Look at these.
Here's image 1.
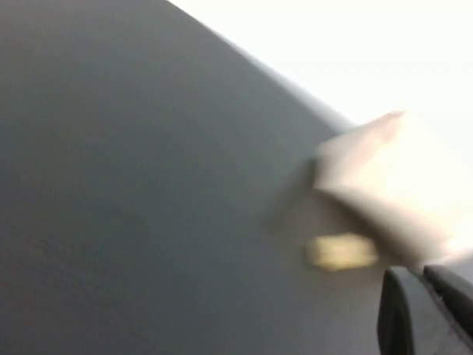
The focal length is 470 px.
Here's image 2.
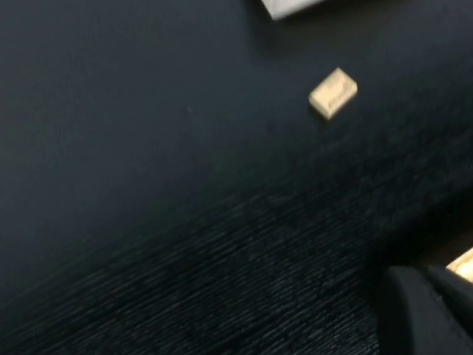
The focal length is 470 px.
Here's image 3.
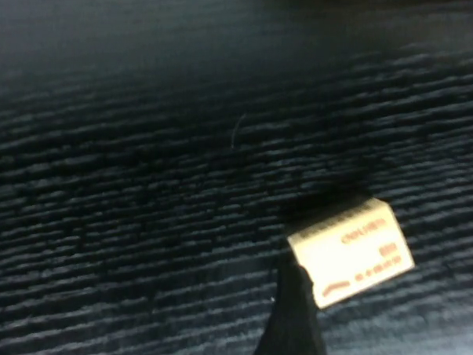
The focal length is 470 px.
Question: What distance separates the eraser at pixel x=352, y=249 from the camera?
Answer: roughly 0.142 meters

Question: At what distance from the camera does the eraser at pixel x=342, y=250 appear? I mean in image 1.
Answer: roughly 0.421 meters

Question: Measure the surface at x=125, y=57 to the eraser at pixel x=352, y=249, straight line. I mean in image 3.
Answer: roughly 0.093 meters

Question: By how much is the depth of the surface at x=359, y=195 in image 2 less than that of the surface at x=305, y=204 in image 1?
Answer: 0.068 meters

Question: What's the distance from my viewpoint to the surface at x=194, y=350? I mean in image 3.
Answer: roughly 0.156 meters

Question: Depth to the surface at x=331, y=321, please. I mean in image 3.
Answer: roughly 0.157 meters

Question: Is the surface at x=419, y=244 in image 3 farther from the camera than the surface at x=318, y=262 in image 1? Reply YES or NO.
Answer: NO

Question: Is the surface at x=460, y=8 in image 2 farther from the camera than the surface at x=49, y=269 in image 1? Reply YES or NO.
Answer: YES

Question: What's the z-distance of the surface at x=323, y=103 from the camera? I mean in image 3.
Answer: roughly 0.154 meters

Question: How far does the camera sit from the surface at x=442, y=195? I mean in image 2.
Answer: roughly 0.375 meters

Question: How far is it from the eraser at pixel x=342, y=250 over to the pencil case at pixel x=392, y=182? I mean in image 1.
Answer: roughly 0.108 meters

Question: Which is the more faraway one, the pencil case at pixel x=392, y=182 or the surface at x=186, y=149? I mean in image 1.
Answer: the pencil case at pixel x=392, y=182

